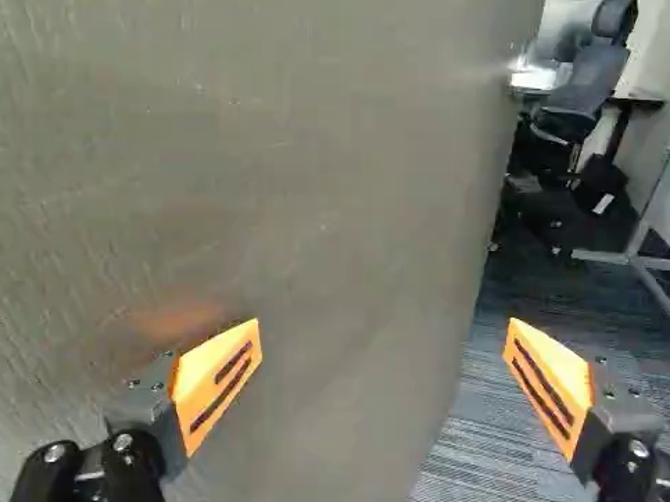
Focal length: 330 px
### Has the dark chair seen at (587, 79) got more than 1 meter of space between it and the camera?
Yes.

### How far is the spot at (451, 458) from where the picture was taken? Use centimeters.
That's 91.4 centimeters.

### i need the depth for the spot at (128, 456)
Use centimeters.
Roughly 10.6 centimeters from the viewpoint.

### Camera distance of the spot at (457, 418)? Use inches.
39.9 inches.

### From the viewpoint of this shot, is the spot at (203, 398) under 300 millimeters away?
Yes.

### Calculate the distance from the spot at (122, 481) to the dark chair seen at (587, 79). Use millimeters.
I get 2151 millimeters.

